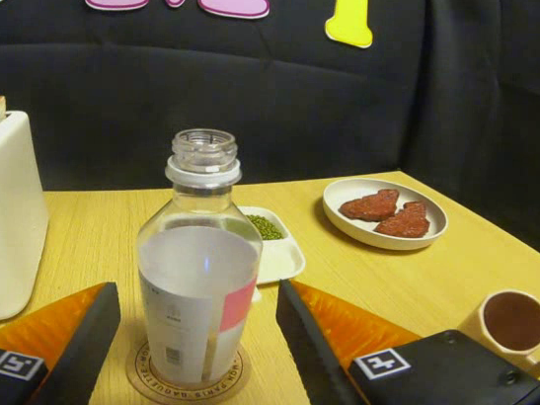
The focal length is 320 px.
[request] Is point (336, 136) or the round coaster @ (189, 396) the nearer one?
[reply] round coaster @ (189, 396)
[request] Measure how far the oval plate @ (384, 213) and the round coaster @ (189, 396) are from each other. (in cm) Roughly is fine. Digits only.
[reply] 39
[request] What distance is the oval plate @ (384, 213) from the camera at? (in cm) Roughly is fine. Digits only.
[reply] 48
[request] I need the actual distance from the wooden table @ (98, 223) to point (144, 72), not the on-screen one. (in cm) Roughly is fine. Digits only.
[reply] 31
